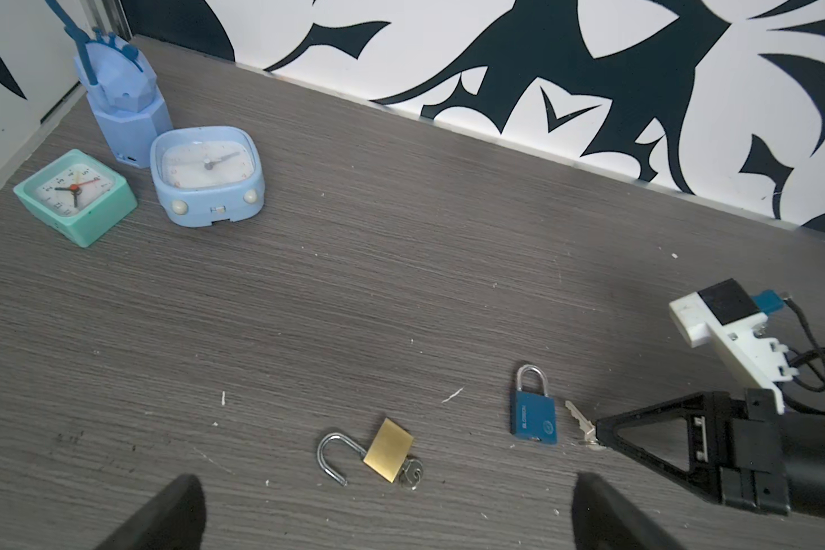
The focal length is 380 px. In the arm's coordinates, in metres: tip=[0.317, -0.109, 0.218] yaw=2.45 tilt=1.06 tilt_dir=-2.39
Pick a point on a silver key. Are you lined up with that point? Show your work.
Silver key: at (583, 421)
Going straight down, the gripper lands at: (318, 534)
Gap right in the image ~ 0.228 m
Gap up in the image ~ 0.078 m
Image right, in the arm's axes = (cos(yaw), sin(yaw)) = (cos(2.45), sin(2.45)) = (-0.770, 0.638)
Image up, in the arm's axes = (-sin(yaw), cos(yaw)) = (-0.638, -0.770)
Move = gap right * image right + gap up * image up = 0.228 * (-0.770, 0.638) + 0.078 * (-0.638, -0.770) = (-0.225, 0.085) m
Goal = tip + move = (0.317, -0.109) + (-0.225, 0.085) = (0.092, -0.024) m
Length of the move = sqrt((-0.225)**2 + 0.085**2) = 0.241 m
Lined up (within 0.02 m)? 0.241 >= 0.02, so no
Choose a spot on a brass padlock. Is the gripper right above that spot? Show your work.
Brass padlock: at (388, 449)
Going straight down, the gripper lands at: (318, 534)
Gap right in the image ~ 0.047 m
Gap up in the image ~ 0.051 m
Image right, in the arm's axes = (cos(yaw), sin(yaw)) = (cos(2.45), sin(2.45)) = (-0.770, 0.638)
Image up, in the arm's axes = (-sin(yaw), cos(yaw)) = (-0.638, -0.770)
Move = gap right * image right + gap up * image up = 0.047 * (-0.770, 0.638) + 0.051 * (-0.638, -0.770) = (-0.069, -0.009) m
Goal = tip + move = (0.317, -0.109) + (-0.069, -0.009) = (0.248, -0.118) m
Length of the move = sqrt((-0.069)**2 + (-0.009)**2) = 0.070 m
Lined up (within 0.02 m)? 0.070 >= 0.02, so no
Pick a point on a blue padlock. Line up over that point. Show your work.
Blue padlock: at (533, 411)
Going straight down, the gripper lands at: (318, 534)
Gap right in the image ~ 0.174 m
Gap up in the image ~ 0.082 m
Image right, in the arm's axes = (cos(yaw), sin(yaw)) = (cos(2.45), sin(2.45)) = (-0.770, 0.638)
Image up, in the arm's axes = (-sin(yaw), cos(yaw)) = (-0.638, -0.770)
Move = gap right * image right + gap up * image up = 0.174 * (-0.770, 0.638) + 0.082 * (-0.638, -0.770) = (-0.186, 0.048) m
Goal = tip + move = (0.317, -0.109) + (-0.186, 0.048) = (0.131, -0.061) m
Length of the move = sqrt((-0.186)**2 + 0.048**2) = 0.192 m
Already lined up (within 0.02 m)? 0.192 >= 0.02, so no
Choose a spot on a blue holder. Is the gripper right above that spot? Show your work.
Blue holder: at (122, 94)
Going straight down, the gripper lands at: (318, 534)
Gap right in the image ~ -0.193 m
Gap up in the image ~ 0.292 m
Image right, in the arm's axes = (cos(yaw), sin(yaw)) = (cos(2.45), sin(2.45)) = (-0.770, 0.638)
Image up, in the arm's axes = (-sin(yaw), cos(yaw)) = (-0.638, -0.770)
Move = gap right * image right + gap up * image up = -0.193 * (-0.770, 0.638) + 0.292 * (-0.638, -0.770) = (-0.038, -0.348) m
Goal = tip + move = (0.317, -0.109) + (-0.038, -0.348) = (0.279, -0.457) m
Length of the move = sqrt((-0.038)**2 + (-0.348)**2) = 0.350 m
Lined up (within 0.02 m)? 0.350 >= 0.02, so no
